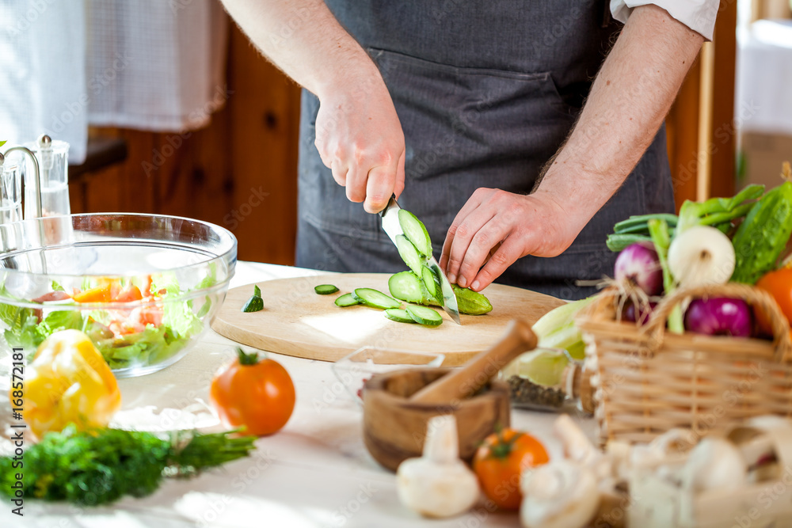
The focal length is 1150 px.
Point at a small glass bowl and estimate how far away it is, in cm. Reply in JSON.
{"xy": [377, 364], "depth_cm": 108.4}
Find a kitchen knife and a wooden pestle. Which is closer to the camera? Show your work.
Kitchen knife: at (432, 261), depth ≈ 135.9 cm
Wooden pestle: at (479, 366), depth ≈ 88.2 cm
Compare the depths: 88.2 < 135.9
Closer to the camera: wooden pestle
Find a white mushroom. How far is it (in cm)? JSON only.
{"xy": [438, 474], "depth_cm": 81.5}
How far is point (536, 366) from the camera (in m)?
1.035
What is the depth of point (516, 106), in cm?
155.8
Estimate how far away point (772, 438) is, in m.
0.792
